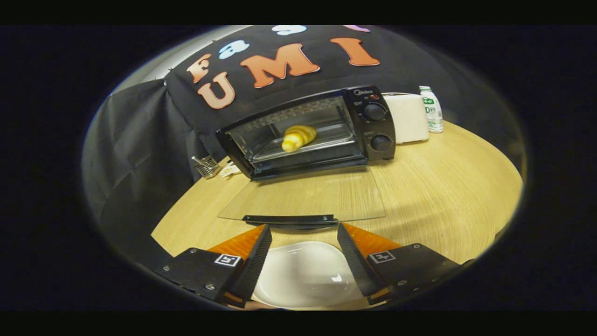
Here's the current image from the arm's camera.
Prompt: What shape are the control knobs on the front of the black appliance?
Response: The knobs are round.

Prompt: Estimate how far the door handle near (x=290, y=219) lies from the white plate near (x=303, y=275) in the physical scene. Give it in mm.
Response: 93 mm

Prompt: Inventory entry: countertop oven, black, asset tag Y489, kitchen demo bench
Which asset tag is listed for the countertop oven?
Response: Asset tag Y489

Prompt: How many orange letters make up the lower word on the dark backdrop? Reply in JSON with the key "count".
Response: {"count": 3}

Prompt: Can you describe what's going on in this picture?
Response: A gripper with two orange-and-black fingers is positioned over a white dish on a light wooden table. In front of it is a black toaster oven with its door down and a yellowish, croissant-like item inside. Colorful letters decorate the dark backdrop behind.

